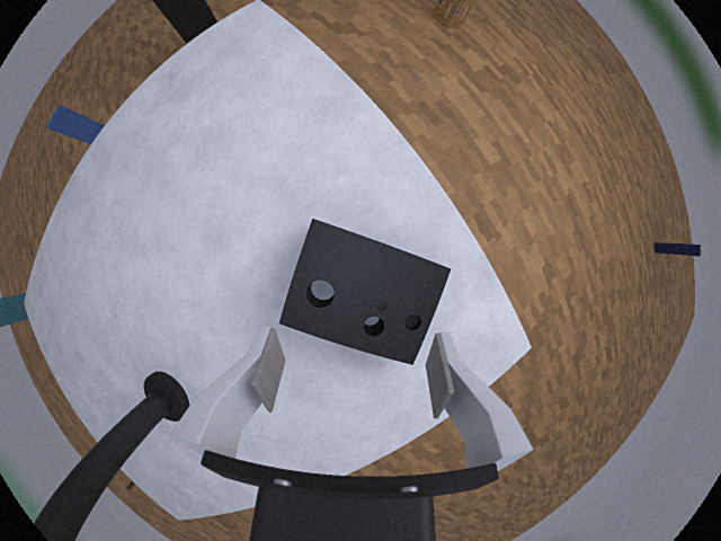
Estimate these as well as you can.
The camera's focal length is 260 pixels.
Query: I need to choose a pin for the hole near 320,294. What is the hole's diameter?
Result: approximately 3 centimetres
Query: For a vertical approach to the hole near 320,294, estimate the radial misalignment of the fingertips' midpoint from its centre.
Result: approximately 3 centimetres
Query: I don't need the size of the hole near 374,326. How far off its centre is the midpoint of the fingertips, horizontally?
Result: approximately 5 centimetres
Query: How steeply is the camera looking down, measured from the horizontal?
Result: approximately 84°
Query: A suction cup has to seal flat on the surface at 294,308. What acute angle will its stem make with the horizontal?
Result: approximately 90°
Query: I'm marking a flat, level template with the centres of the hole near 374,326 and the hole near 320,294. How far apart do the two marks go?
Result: approximately 7 centimetres
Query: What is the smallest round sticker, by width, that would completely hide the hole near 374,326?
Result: approximately 2 centimetres
